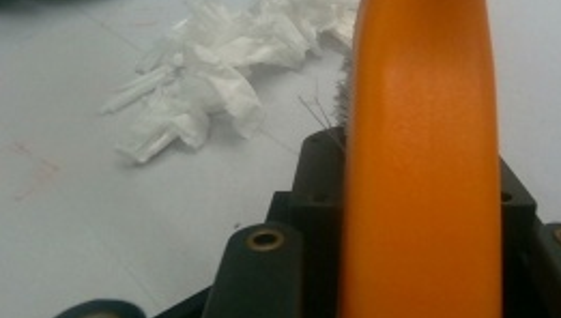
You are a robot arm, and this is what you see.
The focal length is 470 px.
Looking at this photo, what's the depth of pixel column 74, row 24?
37.0 cm.

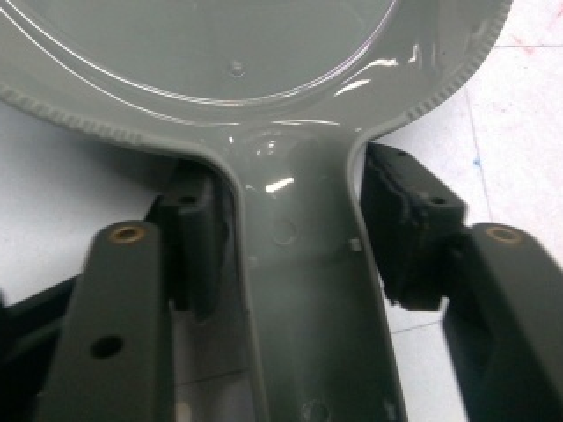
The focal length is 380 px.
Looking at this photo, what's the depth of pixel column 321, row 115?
10.6 cm.

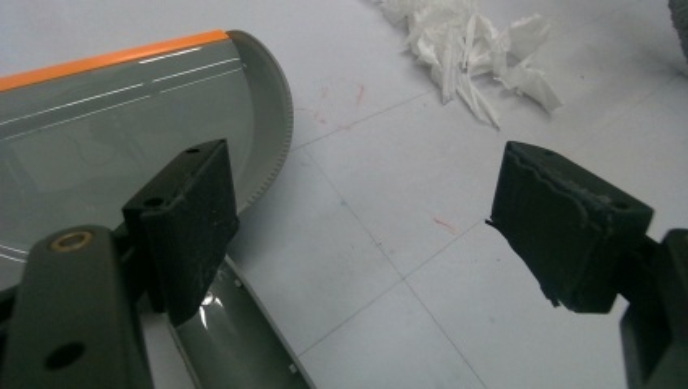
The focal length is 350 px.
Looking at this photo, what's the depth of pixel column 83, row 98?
18.6 cm.

